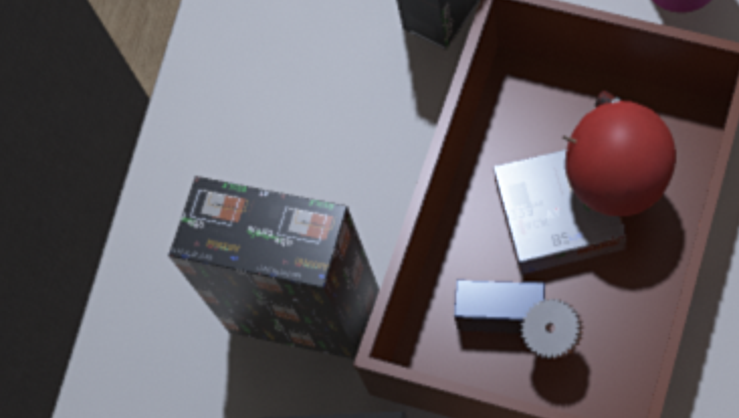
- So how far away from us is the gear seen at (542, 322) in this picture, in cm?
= 84.0
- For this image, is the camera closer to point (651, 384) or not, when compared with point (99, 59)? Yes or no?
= Yes.
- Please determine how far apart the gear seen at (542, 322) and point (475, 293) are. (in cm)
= 5.7
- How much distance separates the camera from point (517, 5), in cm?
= 92.3
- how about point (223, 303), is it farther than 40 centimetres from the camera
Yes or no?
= Yes.
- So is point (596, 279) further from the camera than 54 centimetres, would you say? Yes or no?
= Yes.
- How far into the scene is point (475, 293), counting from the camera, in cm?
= 87.3
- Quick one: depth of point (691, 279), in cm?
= 81.4
